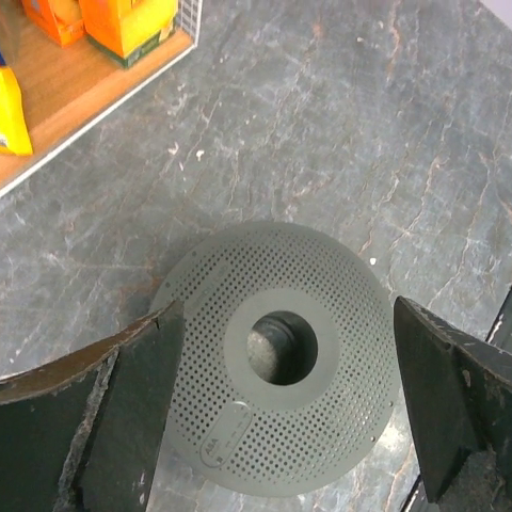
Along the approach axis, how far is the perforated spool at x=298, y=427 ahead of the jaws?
1.7 cm
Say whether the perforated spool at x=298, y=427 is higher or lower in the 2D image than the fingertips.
lower
